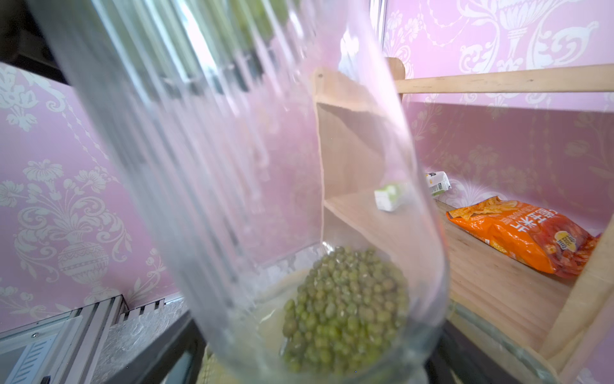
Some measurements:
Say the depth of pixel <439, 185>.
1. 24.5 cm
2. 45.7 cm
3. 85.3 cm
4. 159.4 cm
2
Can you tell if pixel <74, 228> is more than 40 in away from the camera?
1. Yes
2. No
2
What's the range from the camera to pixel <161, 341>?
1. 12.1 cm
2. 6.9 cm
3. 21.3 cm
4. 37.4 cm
2
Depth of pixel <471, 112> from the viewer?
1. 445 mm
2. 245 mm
1
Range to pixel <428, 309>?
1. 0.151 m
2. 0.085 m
2
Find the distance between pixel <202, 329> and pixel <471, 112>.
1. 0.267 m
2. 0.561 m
2
